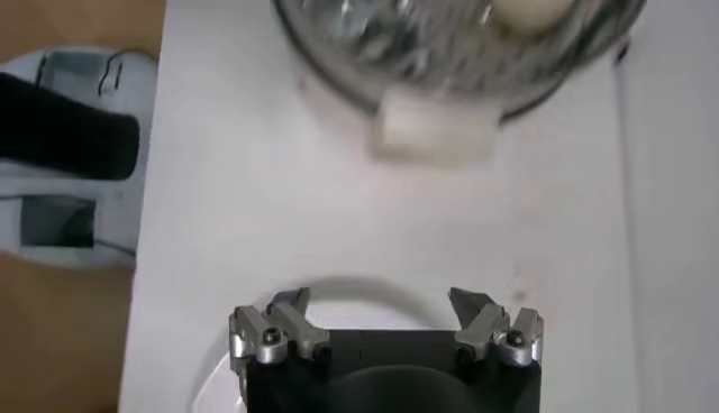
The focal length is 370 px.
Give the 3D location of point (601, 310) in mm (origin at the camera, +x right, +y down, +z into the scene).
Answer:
(285, 122, 437)

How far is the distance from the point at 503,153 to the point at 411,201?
12.8 cm

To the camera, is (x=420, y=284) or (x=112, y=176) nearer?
(x=420, y=284)

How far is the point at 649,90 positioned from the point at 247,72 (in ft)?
1.65

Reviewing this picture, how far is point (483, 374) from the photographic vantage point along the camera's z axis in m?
0.14

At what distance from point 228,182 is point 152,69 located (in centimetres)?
80.7

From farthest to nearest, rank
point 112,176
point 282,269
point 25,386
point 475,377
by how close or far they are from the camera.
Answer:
point 25,386 > point 112,176 > point 282,269 > point 475,377

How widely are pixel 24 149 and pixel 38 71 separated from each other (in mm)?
379

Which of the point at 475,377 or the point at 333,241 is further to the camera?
the point at 333,241

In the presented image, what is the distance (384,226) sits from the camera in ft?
1.42

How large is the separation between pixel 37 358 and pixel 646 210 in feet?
4.85

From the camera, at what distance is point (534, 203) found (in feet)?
1.45

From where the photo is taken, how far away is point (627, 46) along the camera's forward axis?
473mm

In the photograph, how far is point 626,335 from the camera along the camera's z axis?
1.413ft

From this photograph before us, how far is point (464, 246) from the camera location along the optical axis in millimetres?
435

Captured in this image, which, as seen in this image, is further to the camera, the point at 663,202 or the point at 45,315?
the point at 45,315

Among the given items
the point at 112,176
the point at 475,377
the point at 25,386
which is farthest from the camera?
the point at 25,386

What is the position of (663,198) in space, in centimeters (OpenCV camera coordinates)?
(36.2, -1.2, 43.9)

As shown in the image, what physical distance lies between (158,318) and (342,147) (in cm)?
27.9

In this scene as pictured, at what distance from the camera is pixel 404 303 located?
41.7 centimetres

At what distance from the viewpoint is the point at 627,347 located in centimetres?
42.8

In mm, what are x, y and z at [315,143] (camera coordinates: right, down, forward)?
(-58, -78, 439)

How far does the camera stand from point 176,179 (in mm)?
422
